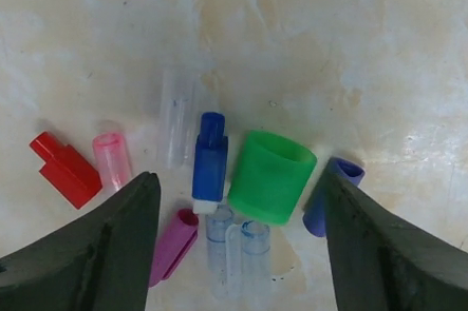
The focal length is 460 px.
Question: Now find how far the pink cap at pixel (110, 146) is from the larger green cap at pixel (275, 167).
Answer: Around 6.7 centimetres.

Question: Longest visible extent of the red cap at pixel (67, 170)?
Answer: I make the red cap at pixel (67, 170) about 3.4 centimetres.

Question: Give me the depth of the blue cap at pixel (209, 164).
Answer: The blue cap at pixel (209, 164) sits about 17.0 centimetres away.

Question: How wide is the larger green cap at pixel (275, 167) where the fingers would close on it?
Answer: Close to 2.6 centimetres.

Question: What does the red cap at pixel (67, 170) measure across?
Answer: It measures about 1.6 centimetres.

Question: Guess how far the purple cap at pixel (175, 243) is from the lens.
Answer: About 19.3 centimetres from the camera.

